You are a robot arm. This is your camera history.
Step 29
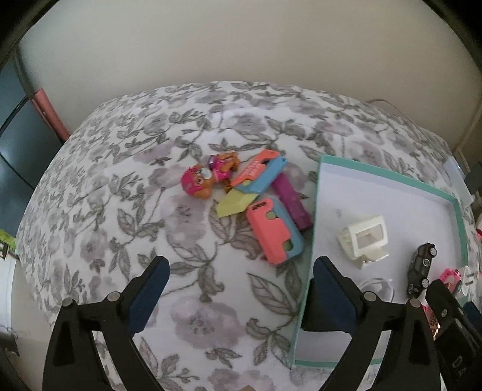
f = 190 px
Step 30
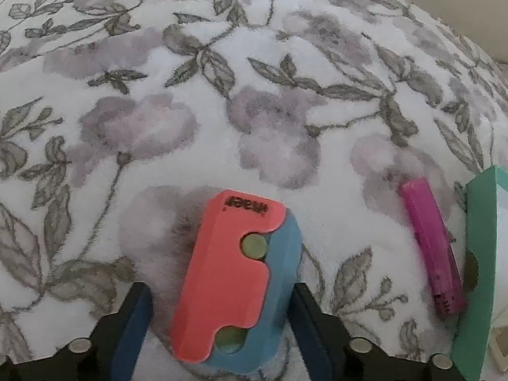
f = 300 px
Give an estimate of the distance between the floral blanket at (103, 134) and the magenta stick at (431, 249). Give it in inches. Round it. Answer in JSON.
{"estimate_in": 7}

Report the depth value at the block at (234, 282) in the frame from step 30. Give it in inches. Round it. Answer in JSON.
{"estimate_in": 4}

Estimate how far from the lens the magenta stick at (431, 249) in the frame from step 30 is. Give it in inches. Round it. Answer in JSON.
{"estimate_in": 5}

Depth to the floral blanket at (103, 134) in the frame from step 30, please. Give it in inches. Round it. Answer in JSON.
{"estimate_in": 6}

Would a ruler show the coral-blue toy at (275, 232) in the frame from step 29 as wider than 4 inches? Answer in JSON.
{"estimate": false}

